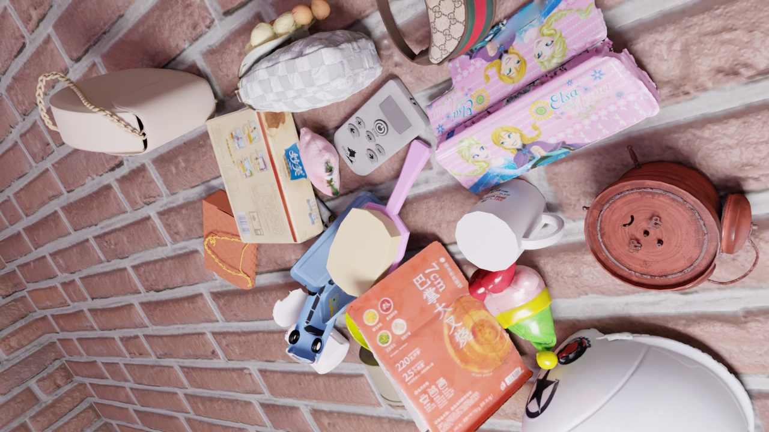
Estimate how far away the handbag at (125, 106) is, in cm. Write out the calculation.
Edge pixels: (39, 111), (214, 111)
True size: about 27.0 cm
Size in the image = 214 - 39 = 175 px
Focal length: about 550 px
Distance = focal length * true size / size in the image = 550 * 27.0 / 175 = 84.9 cm
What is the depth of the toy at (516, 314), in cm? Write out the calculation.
Edge pixels: (472, 274), (557, 363)
True size: about 15.3 cm
Size in the image = sqrt((557 - 472)^2 + (363 - 274)^2) = 123 px
Distance = focal length * true size / size in the image = 550 * 15.3 / 123 = 68.4 cm
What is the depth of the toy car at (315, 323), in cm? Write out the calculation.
Edge pixels: (332, 284), (296, 361)
True size: about 14.0 cm
Size in the image = sqrt((332 - 296)^2 + (361 - 284)^2) = 85 px
Distance = focal length * true size / size in the image = 550 * 14.0 / 85 = 90.6 cm
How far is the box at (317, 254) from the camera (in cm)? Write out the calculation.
Edge pixels: (379, 199), (301, 284)
True size: about 17.2 cm
Size in the image = sqrt((379 - 301)^2 + (284 - 199)^2) = 115 px
Distance = focal length * true size / size in the image = 550 * 17.2 / 115 = 82.3 cm
